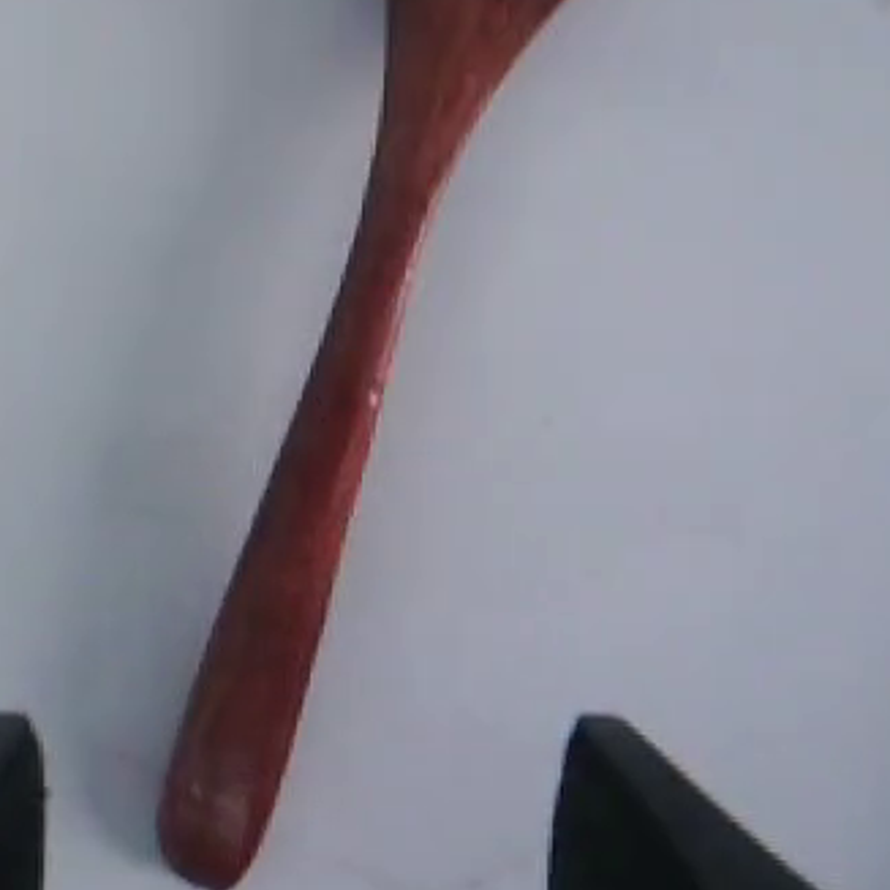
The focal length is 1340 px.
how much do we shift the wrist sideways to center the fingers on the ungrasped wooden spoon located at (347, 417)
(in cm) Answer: right by 0.5
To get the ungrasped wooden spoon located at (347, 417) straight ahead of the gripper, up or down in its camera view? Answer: up
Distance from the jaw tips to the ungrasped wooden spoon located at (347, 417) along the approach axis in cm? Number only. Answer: 6.5
